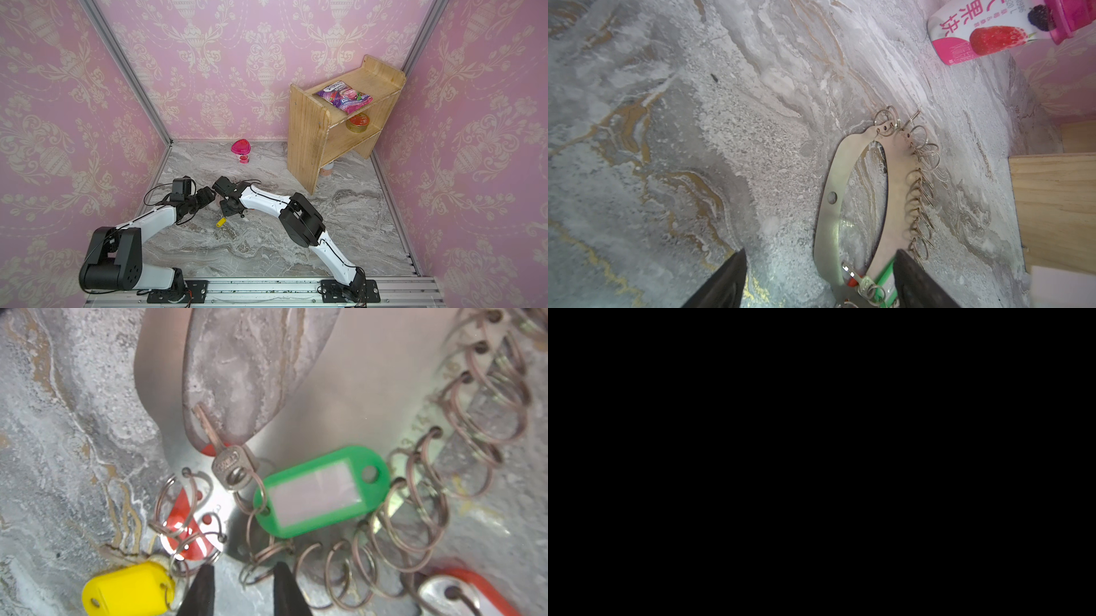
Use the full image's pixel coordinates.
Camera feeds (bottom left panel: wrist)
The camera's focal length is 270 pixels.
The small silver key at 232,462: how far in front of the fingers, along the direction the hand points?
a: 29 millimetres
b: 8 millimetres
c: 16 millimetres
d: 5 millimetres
a
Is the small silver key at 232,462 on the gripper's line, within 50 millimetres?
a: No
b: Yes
b
